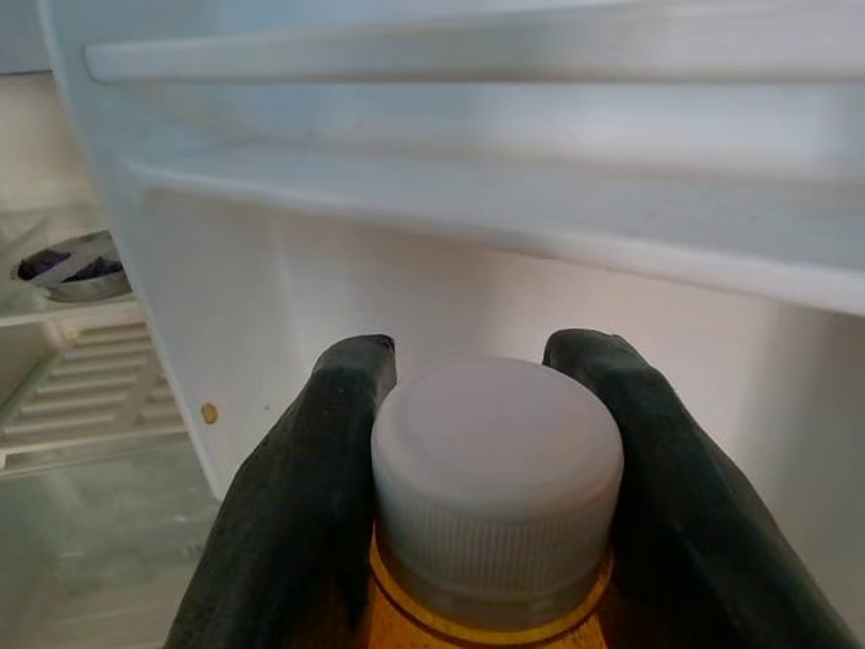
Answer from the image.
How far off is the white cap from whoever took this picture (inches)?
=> around 2.3 inches
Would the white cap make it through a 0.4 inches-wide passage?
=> nope
